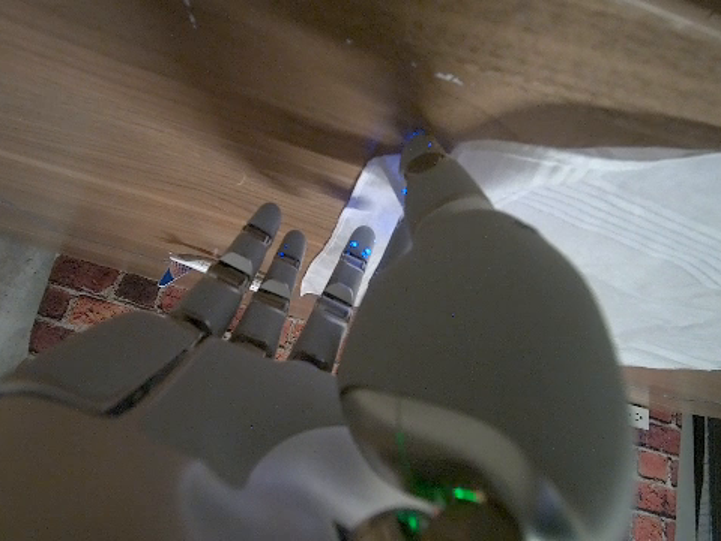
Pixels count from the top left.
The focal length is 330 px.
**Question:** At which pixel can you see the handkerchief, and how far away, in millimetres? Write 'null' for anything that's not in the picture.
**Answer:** column 370, row 203, 186 millimeters

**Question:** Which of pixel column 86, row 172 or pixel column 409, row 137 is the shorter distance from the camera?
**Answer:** Pixel column 409, row 137.

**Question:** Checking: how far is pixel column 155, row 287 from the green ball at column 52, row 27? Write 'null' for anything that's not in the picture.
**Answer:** null

